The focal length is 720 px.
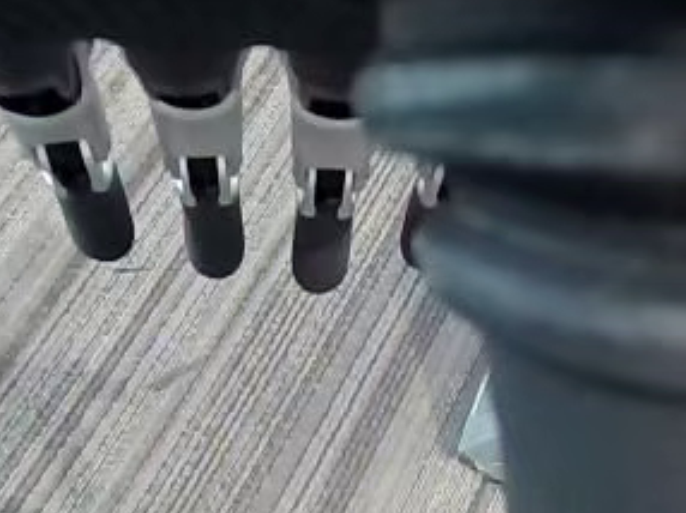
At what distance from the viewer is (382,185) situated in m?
0.725

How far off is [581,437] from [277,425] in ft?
1.851

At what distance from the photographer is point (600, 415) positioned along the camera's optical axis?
61 mm

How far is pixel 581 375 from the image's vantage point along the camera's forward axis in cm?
6.0

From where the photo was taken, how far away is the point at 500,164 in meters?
0.056

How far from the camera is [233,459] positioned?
0.587 metres

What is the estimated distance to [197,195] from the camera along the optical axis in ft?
0.556

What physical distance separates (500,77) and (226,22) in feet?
0.083

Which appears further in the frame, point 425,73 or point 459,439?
point 459,439

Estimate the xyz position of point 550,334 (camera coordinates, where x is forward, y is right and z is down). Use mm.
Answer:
(59, 17, 6)

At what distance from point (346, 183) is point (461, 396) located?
1.702 ft

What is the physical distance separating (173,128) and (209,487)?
48.5 centimetres

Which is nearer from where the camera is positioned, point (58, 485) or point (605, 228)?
point (605, 228)

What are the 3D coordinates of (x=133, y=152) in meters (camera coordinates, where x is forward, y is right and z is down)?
(0.670, -0.189, -0.091)

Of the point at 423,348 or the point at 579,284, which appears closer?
the point at 579,284

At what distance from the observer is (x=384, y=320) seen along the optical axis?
2.206 ft

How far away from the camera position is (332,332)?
65.4cm

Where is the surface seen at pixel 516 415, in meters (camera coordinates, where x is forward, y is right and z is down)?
(0.070, 0.017, 0.015)

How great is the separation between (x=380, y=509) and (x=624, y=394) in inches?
22.88

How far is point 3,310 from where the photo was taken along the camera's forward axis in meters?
0.586
